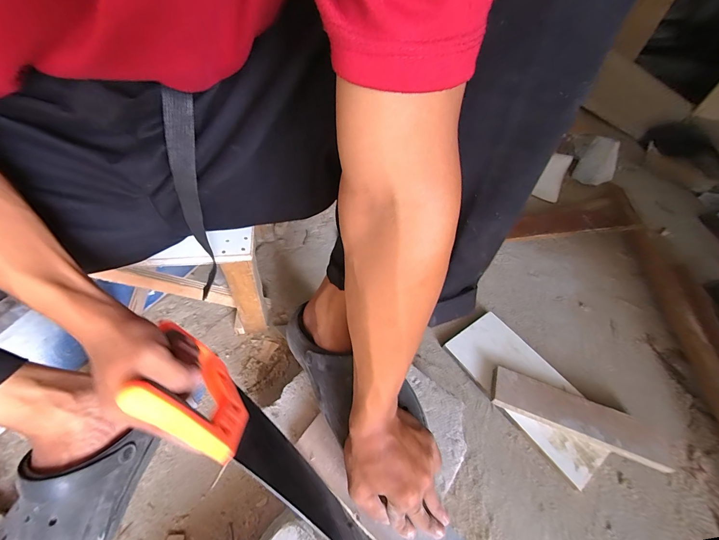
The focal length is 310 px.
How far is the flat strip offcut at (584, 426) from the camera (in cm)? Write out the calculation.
Opposite edges: (493, 381), (670, 453)
True span ≈ 31.0 cm
Span in the image = √((670 - 493)² + (453 - 381)²) = 191 px
Depth = focal length × true span / span in the image = 310 × 31.0 / 191 = 50.3 cm
